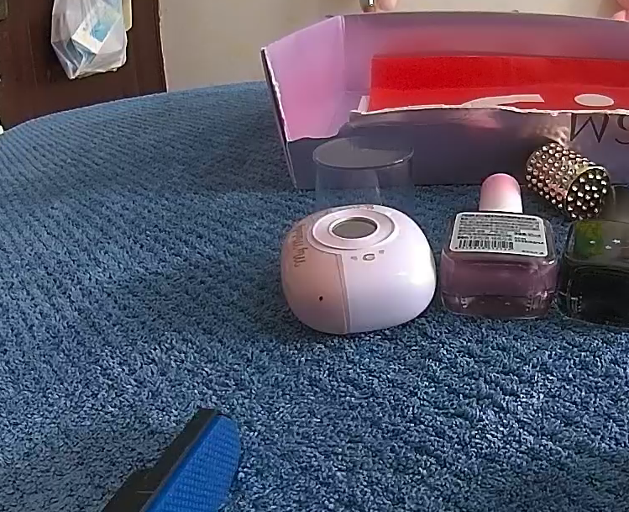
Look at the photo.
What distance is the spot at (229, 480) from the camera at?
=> 0.11 m
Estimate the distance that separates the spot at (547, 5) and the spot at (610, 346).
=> 1.44 m
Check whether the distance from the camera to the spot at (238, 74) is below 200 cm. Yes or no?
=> yes
